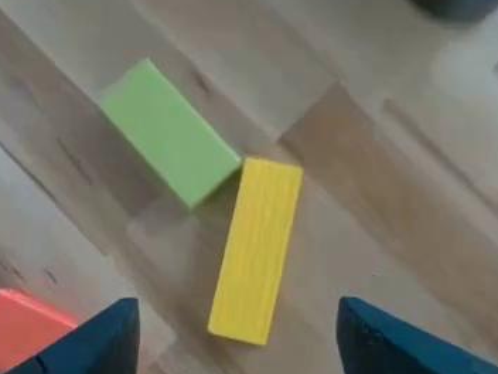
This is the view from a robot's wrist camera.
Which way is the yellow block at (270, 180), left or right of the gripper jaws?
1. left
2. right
2
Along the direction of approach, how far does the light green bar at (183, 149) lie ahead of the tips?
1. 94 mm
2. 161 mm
1
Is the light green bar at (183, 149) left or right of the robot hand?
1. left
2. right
1
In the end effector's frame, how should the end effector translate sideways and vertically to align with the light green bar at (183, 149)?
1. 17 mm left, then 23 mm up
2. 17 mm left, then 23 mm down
1
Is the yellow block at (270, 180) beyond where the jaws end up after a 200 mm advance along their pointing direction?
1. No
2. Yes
1
